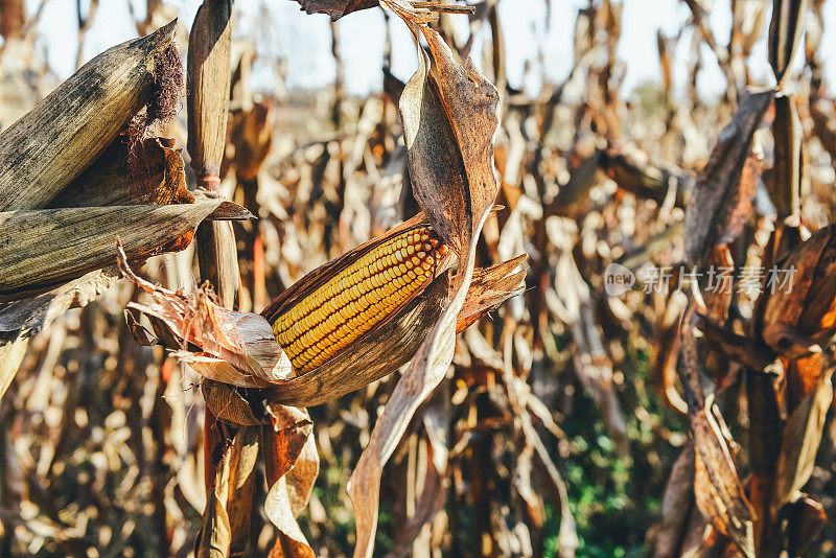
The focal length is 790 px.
What's the actual width across the corn cob? Give it in inches. Format: JSON
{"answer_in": 1.9}

I'd like to know the distance between the dried brown leaf at (724,183) and the corn cob at (358,298). Give it in inches. Format: JSON
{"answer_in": 21.1}

How far is the dried brown leaf at (724,183) from where the picture was taken? Give it in inches. Format: JSON
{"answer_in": 35.9}

